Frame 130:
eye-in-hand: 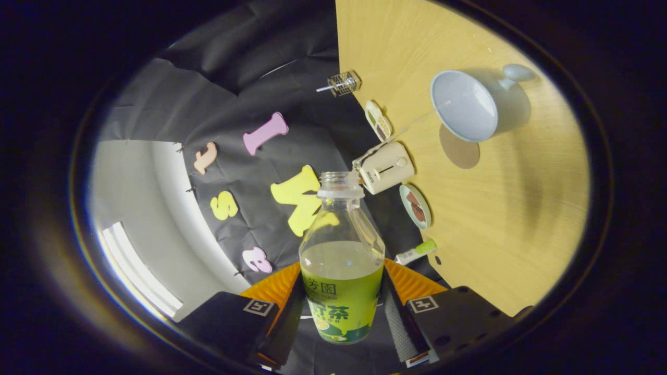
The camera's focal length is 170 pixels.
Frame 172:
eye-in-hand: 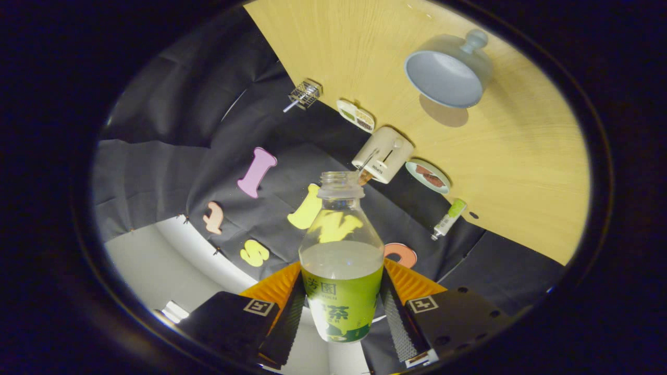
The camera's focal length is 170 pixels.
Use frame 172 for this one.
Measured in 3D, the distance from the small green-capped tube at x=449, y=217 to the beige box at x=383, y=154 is 0.416 meters.
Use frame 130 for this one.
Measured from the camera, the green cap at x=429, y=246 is 0.618 meters away.
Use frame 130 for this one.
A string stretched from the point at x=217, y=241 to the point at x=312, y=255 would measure 1.354 meters.
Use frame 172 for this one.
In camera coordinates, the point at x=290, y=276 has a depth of 0.096 meters.
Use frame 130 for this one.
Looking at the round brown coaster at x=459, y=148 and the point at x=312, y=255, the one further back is the round brown coaster at x=459, y=148.
